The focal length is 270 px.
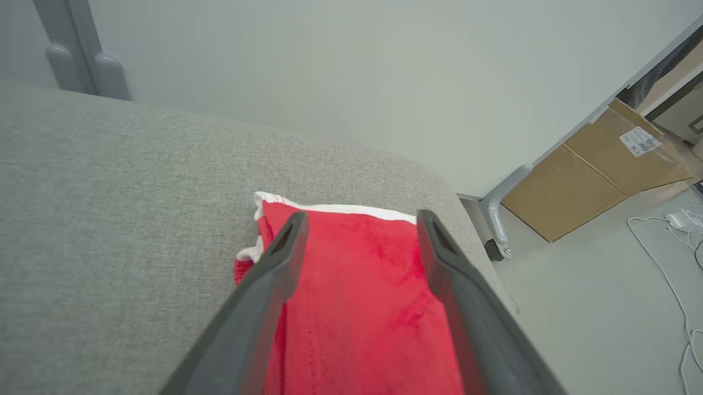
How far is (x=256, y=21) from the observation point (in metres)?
0.422

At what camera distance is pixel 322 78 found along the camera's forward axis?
1.677 ft

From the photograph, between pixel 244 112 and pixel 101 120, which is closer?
pixel 101 120

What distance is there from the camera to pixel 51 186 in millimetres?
159

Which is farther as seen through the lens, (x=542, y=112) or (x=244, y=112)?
(x=542, y=112)

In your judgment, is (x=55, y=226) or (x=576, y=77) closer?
(x=55, y=226)

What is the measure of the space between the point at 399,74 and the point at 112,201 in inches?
19.56

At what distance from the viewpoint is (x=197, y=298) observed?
0.507 ft

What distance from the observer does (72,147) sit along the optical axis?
7.04 inches

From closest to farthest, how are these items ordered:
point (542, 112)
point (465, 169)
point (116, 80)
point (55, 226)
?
point (55, 226)
point (116, 80)
point (542, 112)
point (465, 169)

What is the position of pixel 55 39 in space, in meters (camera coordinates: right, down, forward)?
(-0.465, -0.247, 0.395)

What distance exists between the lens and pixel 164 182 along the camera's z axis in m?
0.189

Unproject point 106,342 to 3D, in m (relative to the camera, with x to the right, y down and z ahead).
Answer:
(-0.120, 0.072, 0.127)

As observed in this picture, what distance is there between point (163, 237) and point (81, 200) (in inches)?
2.16

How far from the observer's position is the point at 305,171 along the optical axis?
9.87 inches

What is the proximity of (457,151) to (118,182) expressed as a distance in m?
0.678

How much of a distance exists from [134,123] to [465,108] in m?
0.592

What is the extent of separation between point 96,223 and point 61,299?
0.149 ft

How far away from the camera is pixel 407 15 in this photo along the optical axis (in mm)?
444

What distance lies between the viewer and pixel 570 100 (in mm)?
583

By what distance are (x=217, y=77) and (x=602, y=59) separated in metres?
0.745

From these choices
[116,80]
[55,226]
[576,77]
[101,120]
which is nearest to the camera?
[55,226]

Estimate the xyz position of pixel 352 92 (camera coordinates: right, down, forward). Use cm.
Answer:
(0.5, -20.9, 54.4)
